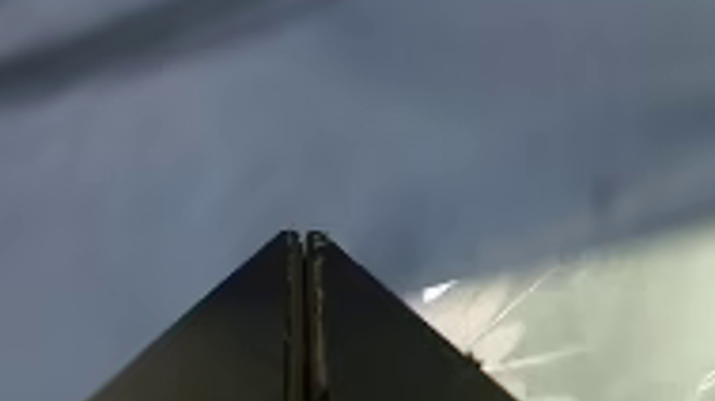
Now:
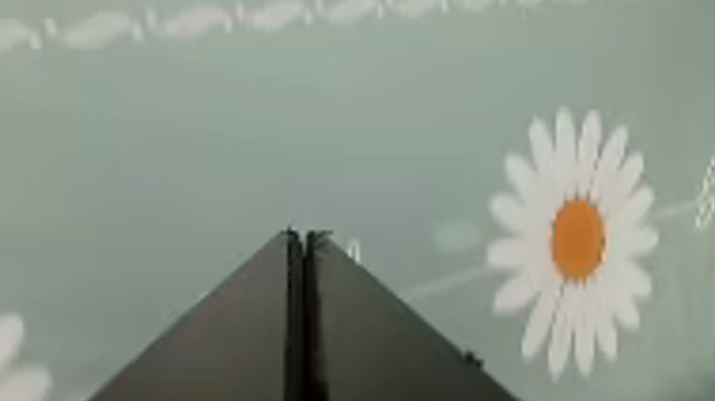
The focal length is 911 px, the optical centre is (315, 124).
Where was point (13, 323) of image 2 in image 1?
out of view
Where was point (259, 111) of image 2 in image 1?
out of view
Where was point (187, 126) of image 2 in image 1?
out of view
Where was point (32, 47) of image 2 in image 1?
out of view
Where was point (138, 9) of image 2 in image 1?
out of view
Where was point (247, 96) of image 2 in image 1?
out of view
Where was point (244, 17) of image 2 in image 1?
out of view
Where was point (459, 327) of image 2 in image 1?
out of view
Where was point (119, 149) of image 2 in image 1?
out of view
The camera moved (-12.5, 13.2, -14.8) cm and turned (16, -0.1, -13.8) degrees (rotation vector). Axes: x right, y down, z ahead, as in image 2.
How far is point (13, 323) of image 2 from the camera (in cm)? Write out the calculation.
Match in image 1: out of view, so can't triangulate
Depth ≈ 28.4 cm
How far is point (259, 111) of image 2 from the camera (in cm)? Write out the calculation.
Match in image 1: out of view, so can't triangulate
Depth ≈ 33.4 cm
